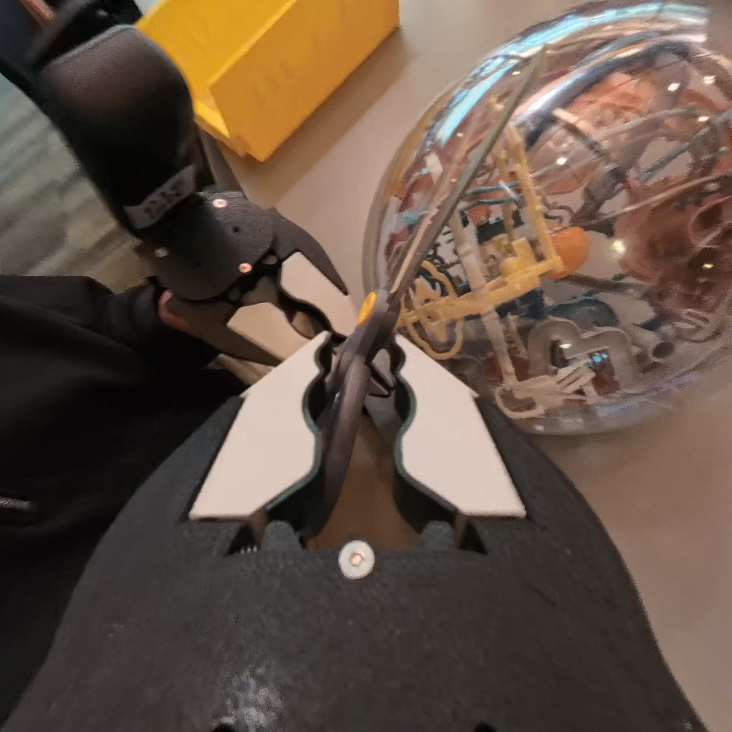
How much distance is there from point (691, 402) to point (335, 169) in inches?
16.22

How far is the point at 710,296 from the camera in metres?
0.112

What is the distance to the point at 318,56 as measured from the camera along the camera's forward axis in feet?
1.210

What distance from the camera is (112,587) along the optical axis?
0.052 m

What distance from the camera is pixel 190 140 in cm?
13.2

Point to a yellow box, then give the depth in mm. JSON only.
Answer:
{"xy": [277, 67], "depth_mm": 346}

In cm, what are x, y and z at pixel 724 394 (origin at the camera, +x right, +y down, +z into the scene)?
(25.4, 2.0, 21.8)

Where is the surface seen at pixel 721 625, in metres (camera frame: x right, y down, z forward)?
(0.220, 0.160, 0.190)

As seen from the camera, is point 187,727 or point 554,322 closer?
point 187,727

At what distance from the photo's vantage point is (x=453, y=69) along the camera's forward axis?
366mm

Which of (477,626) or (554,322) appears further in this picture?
(554,322)

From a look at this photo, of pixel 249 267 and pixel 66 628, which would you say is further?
pixel 249 267

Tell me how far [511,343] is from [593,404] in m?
0.053

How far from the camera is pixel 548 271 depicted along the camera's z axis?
119 mm

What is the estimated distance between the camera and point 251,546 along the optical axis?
0.062 meters

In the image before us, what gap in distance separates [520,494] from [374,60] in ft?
1.806

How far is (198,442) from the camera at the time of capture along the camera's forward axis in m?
0.079

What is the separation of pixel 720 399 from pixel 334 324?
0.908 feet
